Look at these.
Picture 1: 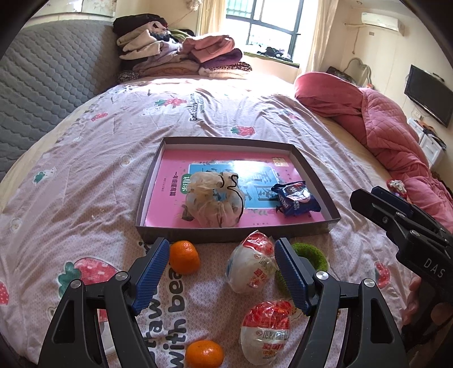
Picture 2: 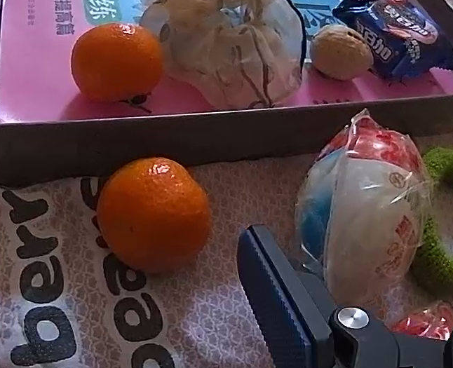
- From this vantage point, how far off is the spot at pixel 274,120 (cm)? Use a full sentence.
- The camera's distance to the spot at pixel 274,120 comes out to 17.1 centimeters.
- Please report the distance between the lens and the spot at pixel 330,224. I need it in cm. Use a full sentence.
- The distance from the camera to the spot at pixel 330,224 is 14.0 centimeters.
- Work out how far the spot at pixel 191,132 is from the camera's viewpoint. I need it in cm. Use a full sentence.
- In camera coordinates, the spot at pixel 191,132 has a depth of 16.1 centimeters.
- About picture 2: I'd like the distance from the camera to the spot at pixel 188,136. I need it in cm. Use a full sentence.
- The camera is separated from the spot at pixel 188,136 by 16.3 centimeters.
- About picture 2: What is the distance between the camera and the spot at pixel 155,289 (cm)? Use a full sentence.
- The distance between the lens and the spot at pixel 155,289 is 15.2 centimeters.
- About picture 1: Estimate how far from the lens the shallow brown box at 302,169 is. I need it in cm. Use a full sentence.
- The shallow brown box at 302,169 sits 35.2 centimeters from the camera.
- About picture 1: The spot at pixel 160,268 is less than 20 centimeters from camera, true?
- Yes
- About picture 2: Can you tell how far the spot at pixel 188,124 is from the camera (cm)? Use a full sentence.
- From the lens, the spot at pixel 188,124 is about 15.7 centimeters away.
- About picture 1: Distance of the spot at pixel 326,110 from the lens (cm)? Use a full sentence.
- The range from the camera to the spot at pixel 326,110 is 69.3 centimeters.
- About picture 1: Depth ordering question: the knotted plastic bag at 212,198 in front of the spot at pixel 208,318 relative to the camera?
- No
